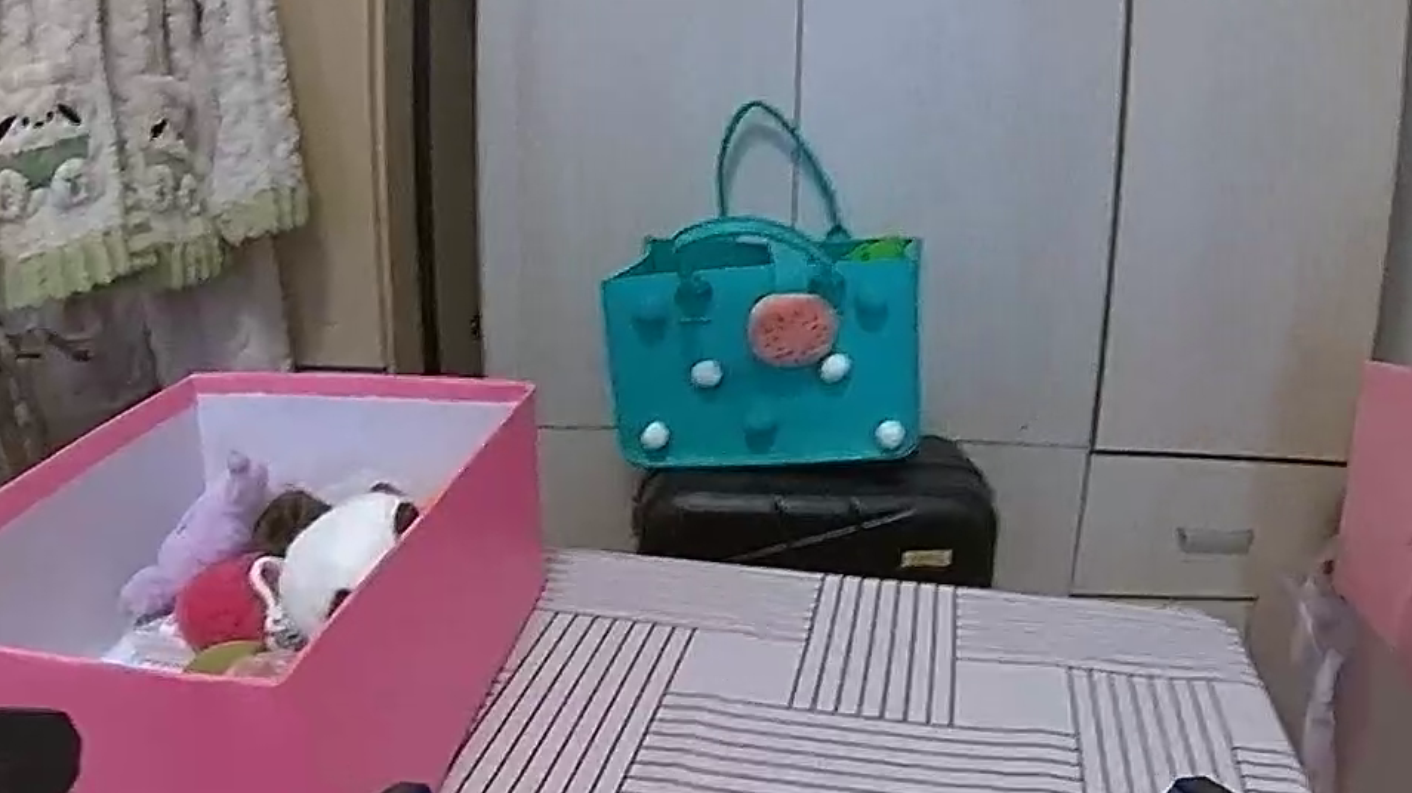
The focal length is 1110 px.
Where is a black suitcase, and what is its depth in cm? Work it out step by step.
Pixel: (916, 518)
Edge pixels: (640, 484), (995, 514)
Apparent size = sqrt((995 - 640)^2 + (514 - 484)^2) = 356 px
Real size: about 35.0 cm
Depth = focal length * real size / apparent size = 1110 * 35.0 / 356 = 109.1 cm
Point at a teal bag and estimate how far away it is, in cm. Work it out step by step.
Pixel: (760, 338)
Edge pixels: (601, 287), (918, 280)
Apparent size = sqrt((918 - 601)^2 + (287 - 280)^2) = 317 px
Real size: about 29.7 cm
Depth = focal length * real size / apparent size = 1110 * 29.7 / 317 = 104.0 cm
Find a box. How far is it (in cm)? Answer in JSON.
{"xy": [3, 605], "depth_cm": 38.3}
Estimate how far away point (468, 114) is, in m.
1.347
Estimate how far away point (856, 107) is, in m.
1.107
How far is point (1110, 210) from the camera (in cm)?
114.3
